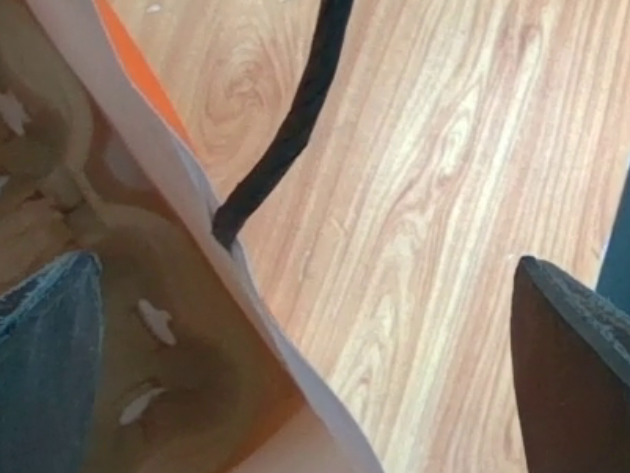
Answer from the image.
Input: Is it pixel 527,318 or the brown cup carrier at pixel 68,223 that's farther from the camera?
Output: the brown cup carrier at pixel 68,223
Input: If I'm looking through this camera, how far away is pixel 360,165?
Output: 42cm
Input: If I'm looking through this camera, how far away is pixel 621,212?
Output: 43cm
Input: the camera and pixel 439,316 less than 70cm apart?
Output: yes
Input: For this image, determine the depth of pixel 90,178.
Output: 40cm
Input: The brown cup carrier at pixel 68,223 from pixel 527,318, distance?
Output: 29cm
